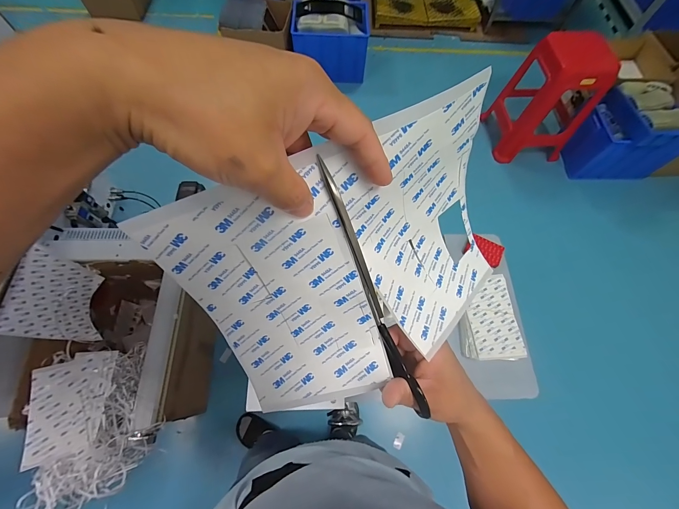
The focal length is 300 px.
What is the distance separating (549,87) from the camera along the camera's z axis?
1.432 meters

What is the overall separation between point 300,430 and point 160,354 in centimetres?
68.4

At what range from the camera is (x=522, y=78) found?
5.319ft

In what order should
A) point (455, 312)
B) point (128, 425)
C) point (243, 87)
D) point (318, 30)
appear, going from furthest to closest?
point (318, 30) → point (128, 425) → point (455, 312) → point (243, 87)

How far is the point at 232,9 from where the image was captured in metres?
1.882

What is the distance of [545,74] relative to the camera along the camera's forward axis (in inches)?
56.53

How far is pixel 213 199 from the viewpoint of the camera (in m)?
0.184

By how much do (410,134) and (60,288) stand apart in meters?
1.017

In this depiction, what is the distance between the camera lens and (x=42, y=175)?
4.75 inches

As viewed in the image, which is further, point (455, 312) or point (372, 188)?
point (455, 312)

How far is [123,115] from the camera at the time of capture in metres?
0.116

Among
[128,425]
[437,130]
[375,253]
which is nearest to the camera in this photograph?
[437,130]

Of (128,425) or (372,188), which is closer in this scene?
(372,188)

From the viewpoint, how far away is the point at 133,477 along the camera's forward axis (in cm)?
117.5

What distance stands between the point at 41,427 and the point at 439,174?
101.9cm

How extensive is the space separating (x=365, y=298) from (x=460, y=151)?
0.145 m

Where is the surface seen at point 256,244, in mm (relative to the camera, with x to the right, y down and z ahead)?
(-58, -7, 212)

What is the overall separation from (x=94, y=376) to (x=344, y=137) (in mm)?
976

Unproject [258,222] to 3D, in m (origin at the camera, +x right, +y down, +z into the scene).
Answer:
(-0.053, -0.021, 0.199)

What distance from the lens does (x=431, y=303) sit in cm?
28.6

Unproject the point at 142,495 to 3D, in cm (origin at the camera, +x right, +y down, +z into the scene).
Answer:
(-77.1, 94.8, 118.1)

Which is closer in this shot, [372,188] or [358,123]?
[358,123]

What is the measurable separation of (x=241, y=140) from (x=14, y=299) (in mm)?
899
